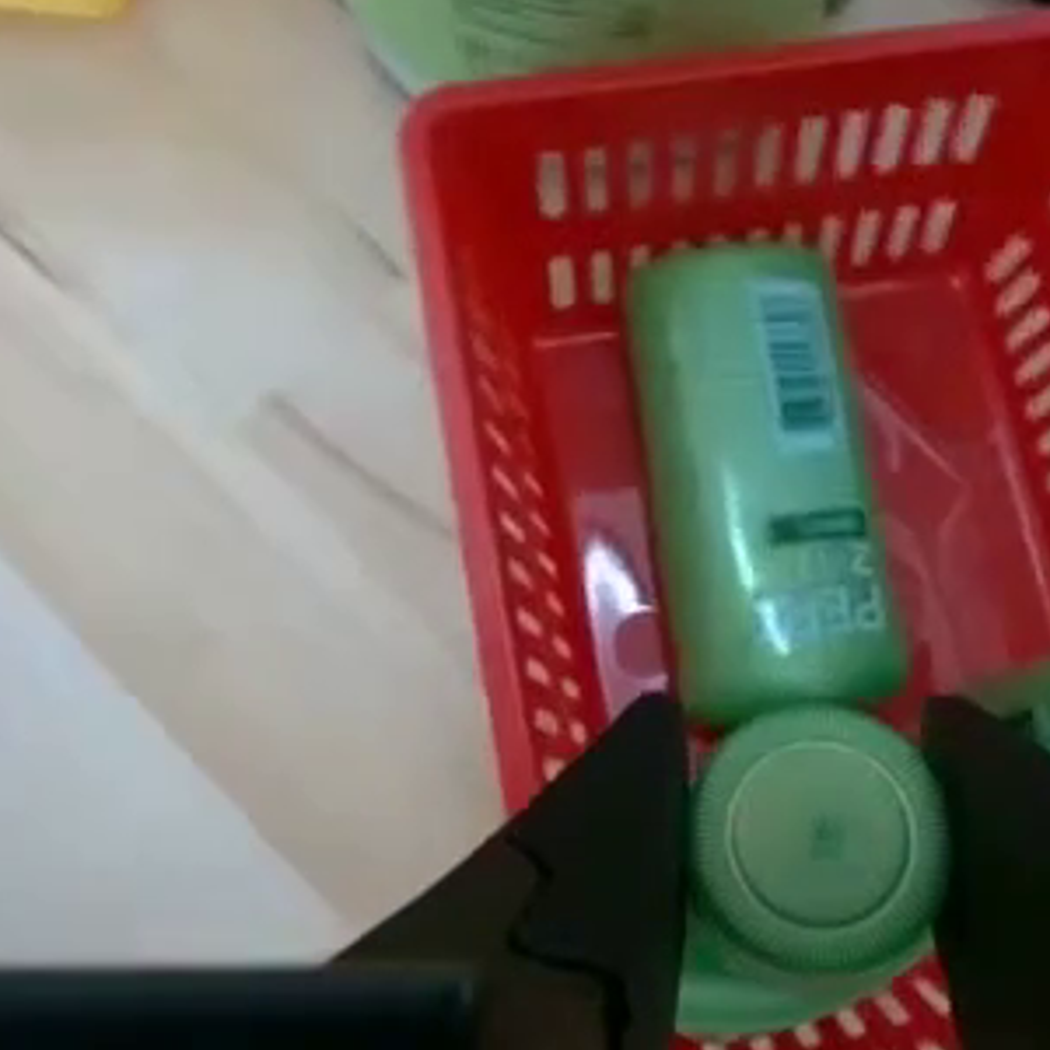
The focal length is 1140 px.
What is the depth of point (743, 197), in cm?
19.6
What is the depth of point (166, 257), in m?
0.216
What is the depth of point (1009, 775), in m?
0.086
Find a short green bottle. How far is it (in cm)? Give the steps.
Location: (761, 495)
Edge pixels: (648, 499), (862, 462)
Span in pixels = √((862 - 648)² + (499 - 462)²) = 217 px
True span ≈ 3.6 cm
Distance = focal length · true span / span in pixels = 1140 · 3.6 / 217 = 18.9 cm
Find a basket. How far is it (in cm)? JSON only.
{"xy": [950, 152], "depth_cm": 19.6}
